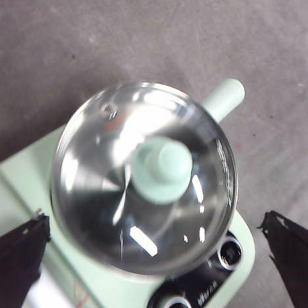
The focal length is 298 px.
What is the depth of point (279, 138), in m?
0.496
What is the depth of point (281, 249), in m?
0.106
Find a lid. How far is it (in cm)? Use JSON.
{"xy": [146, 187], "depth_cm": 21.8}
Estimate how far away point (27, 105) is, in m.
0.366
